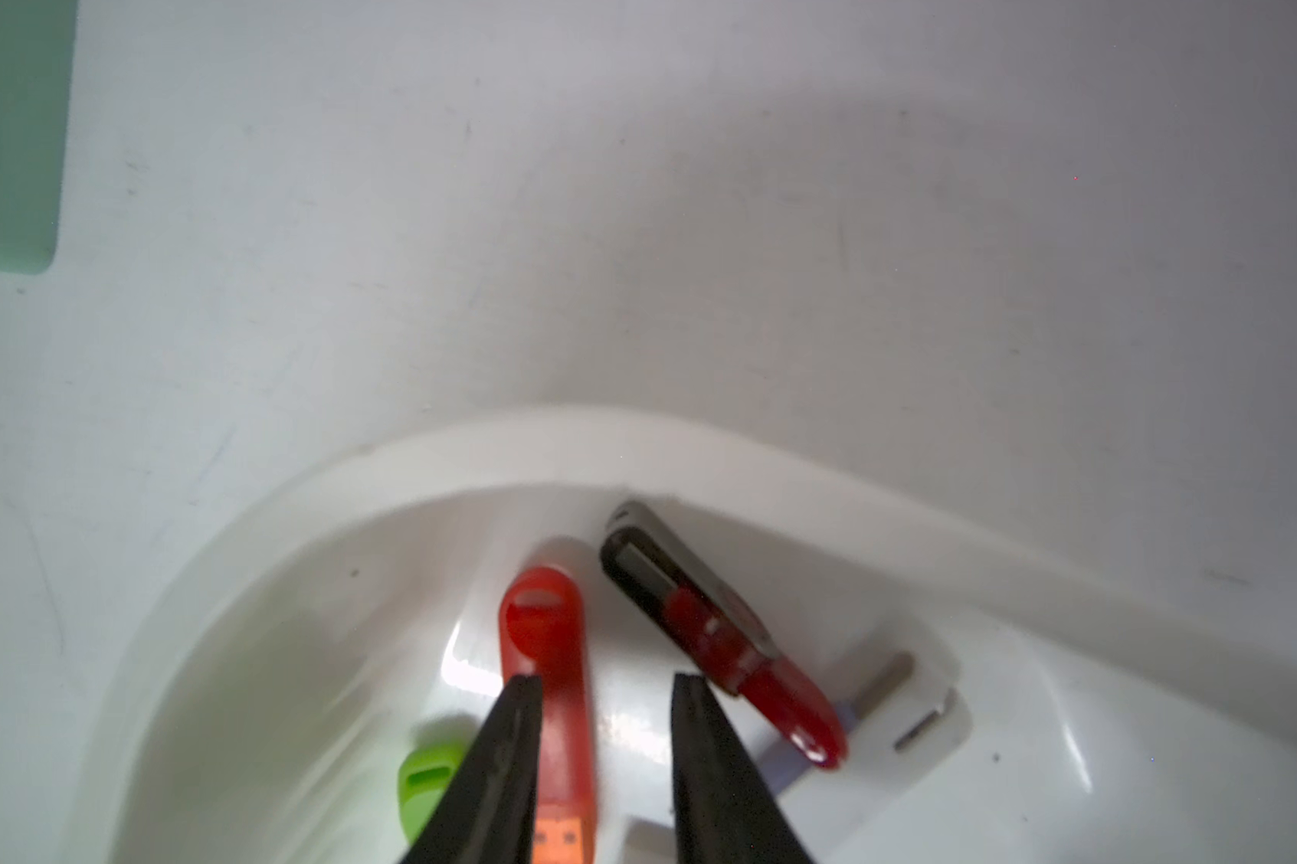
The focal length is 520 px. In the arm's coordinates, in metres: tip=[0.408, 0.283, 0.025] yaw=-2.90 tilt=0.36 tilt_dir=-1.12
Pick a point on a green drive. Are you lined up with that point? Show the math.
Green drive: at (425, 780)
Going straight down, the gripper lands at: (602, 651)
Error right in the picture ≈ -0.037 m
Error up in the picture ≈ -0.026 m
Picture right, in the arm's axes = (cos(yaw), sin(yaw)) = (cos(-2.90), sin(-2.90)) = (-0.971, -0.239)
Picture up, in the arm's axes = (-sin(yaw), cos(yaw)) = (0.239, -0.971)
Move = error right * picture right + error up * picture up = -0.037 * (-0.971, -0.239) + (-0.026) * (0.239, -0.971) = (0.030, 0.034) m
Target = tip + move = (0.408, 0.283) + (0.030, 0.034) = (0.438, 0.317) m
Length of the move = sqrt(0.030^2 + 0.034^2) = 0.045 m
Lined up (within 0.02 m)? 0.045 >= 0.02, so no
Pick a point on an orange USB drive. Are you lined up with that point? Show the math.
Orange USB drive: at (546, 638)
Going straight down, the gripper lands at: (602, 651)
Error right in the picture ≈ -0.009 m
Error up in the picture ≈ 0.007 m
Picture right, in the arm's axes = (cos(yaw), sin(yaw)) = (cos(-2.90), sin(-2.90)) = (-0.971, -0.239)
Picture up, in the arm's axes = (-sin(yaw), cos(yaw)) = (0.239, -0.971)
Move = error right * picture right + error up * picture up = -0.009 * (-0.971, -0.239) + 0.007 * (0.239, -0.971) = (0.010, -0.005) m
Target = tip + move = (0.408, 0.283) + (0.010, -0.005) = (0.418, 0.278) m
Length of the move = sqrt(0.010^2 + (-0.005)^2) = 0.011 m
Lined up (within 0.02 m)? 0.011 < 0.02, so yes
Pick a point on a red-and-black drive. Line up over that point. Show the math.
Red-and-black drive: at (714, 630)
Going straight down, the gripper lands at: (602, 651)
Error right in the picture ≈ 0.023 m
Error up in the picture ≈ 0.012 m
Picture right, in the arm's axes = (cos(yaw), sin(yaw)) = (cos(-2.90), sin(-2.90)) = (-0.971, -0.239)
Picture up, in the arm's axes = (-sin(yaw), cos(yaw)) = (0.239, -0.971)
Move = error right * picture right + error up * picture up = 0.023 * (-0.971, -0.239) + 0.012 * (0.239, -0.971) = (-0.019, -0.017) m
Target = tip + move = (0.408, 0.283) + (-0.019, -0.017) = (0.389, 0.266) m
Length of the move = sqrt((-0.019)^2 + (-0.017)^2) = 0.025 m
Already lined up (within 0.02 m)? 0.025 >= 0.02, so no
